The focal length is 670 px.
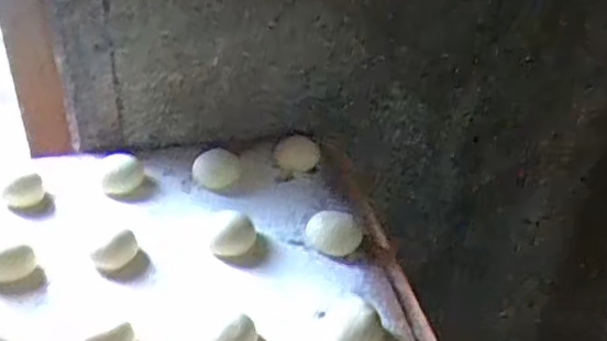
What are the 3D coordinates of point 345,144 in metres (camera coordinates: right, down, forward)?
(0.049, -0.030, 0.776)

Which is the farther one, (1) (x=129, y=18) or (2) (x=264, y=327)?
(1) (x=129, y=18)

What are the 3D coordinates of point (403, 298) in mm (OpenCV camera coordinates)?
(82, 106, 554)

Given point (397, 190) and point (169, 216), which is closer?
point (169, 216)

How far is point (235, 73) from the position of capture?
703 mm

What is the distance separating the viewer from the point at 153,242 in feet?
1.92

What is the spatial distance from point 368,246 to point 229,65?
246 mm

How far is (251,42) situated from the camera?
0.67 metres

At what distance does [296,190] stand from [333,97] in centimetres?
12.3

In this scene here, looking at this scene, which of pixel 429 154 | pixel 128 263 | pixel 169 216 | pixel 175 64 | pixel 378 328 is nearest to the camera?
pixel 378 328

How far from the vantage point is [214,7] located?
643mm

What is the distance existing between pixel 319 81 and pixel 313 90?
1.6 cm

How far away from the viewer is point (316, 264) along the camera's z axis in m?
0.57

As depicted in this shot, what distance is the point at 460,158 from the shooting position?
804 mm

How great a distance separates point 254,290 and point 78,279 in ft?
0.48

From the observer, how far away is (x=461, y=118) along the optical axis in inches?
29.41

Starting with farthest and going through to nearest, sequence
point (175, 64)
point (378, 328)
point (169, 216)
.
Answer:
1. point (175, 64)
2. point (169, 216)
3. point (378, 328)

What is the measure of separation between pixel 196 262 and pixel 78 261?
3.94 inches

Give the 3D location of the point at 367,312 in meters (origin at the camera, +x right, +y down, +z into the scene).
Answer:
(0.048, 0.106, 0.499)

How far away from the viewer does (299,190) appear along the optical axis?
653 millimetres

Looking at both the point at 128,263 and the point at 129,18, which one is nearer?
the point at 128,263

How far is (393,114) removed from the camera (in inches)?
29.10

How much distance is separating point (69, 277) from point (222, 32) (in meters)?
0.28
